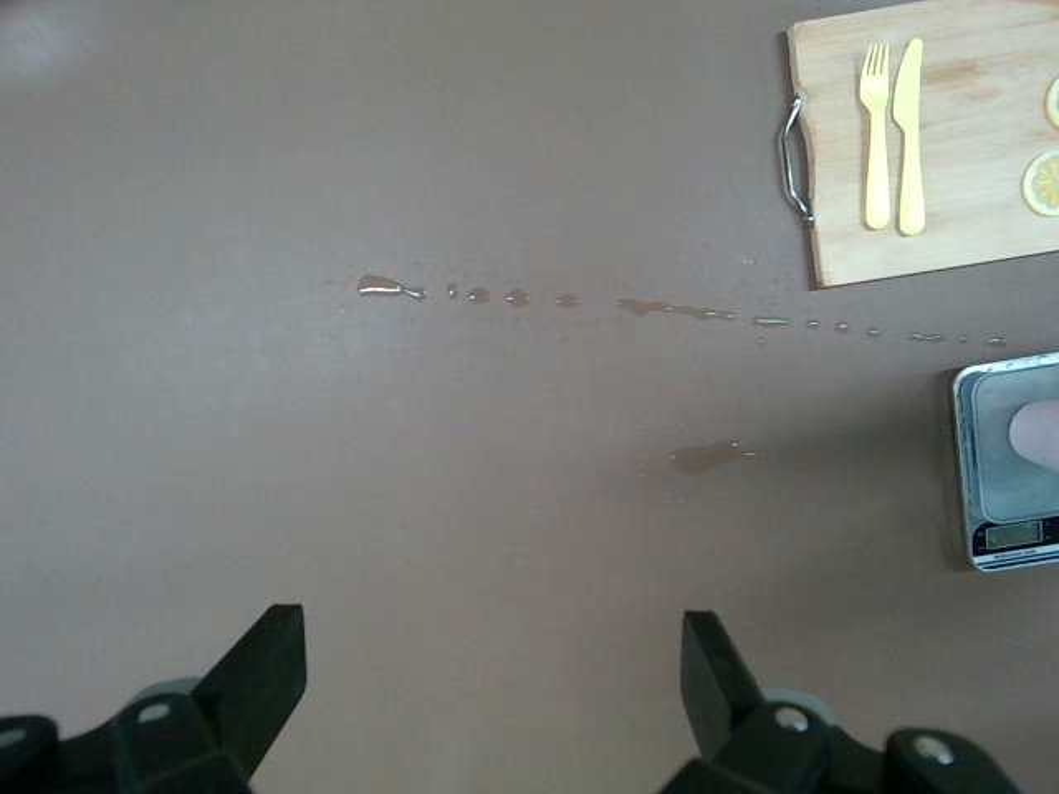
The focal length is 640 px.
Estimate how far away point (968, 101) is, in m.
0.577
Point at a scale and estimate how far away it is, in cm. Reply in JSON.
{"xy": [990, 495], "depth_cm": 59.6}
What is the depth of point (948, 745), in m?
0.099
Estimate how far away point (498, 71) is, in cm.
58.3
